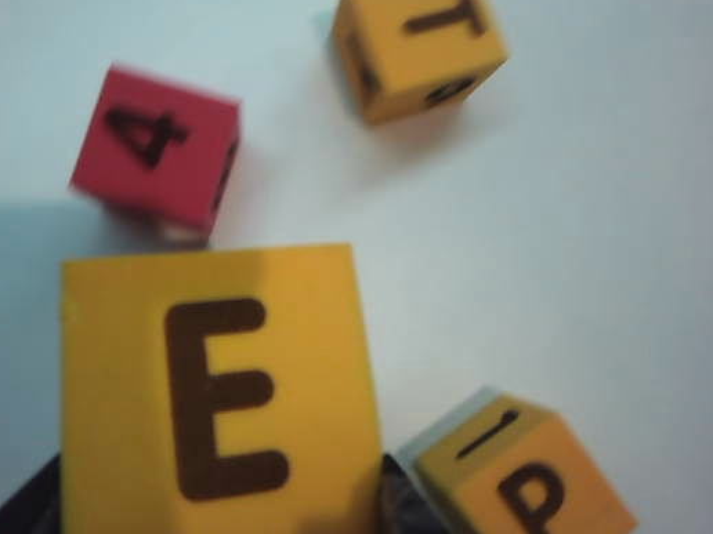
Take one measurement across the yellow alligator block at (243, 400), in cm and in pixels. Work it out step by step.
Actual size ≈ 4.7 cm
Opposite edges: (62, 400), (373, 400)
Size in pixels = 373 - 62 = 311 px
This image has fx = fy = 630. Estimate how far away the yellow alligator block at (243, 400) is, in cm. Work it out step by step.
Distance = focal length * actual size / size in pixels = 630 * 4.7 / 311 = 9.5 cm
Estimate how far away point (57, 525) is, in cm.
8.4
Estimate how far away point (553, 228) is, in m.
0.287
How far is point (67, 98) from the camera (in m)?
0.280
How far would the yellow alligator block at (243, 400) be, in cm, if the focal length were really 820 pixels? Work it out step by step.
Distance = focal length * actual size / size in pixels = 820 * 4.7 / 311 = 12.4 cm
